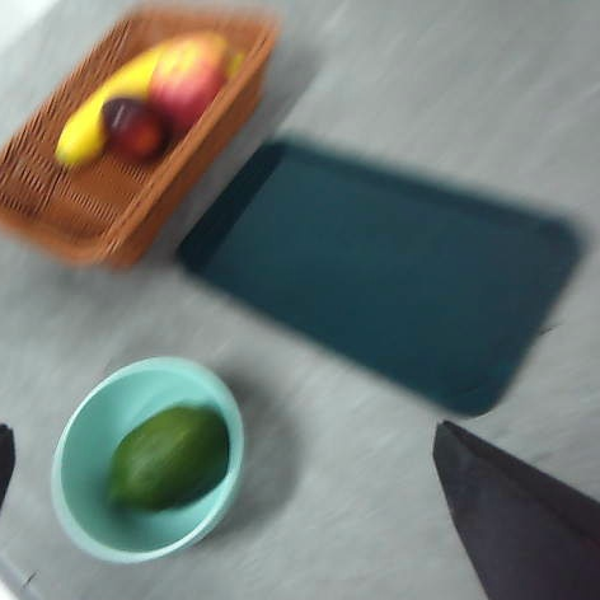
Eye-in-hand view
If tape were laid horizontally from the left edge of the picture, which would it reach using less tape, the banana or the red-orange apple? the banana
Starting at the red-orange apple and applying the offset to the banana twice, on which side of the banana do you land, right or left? left
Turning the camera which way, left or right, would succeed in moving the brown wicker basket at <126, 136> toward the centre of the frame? left
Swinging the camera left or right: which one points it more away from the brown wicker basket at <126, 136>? right
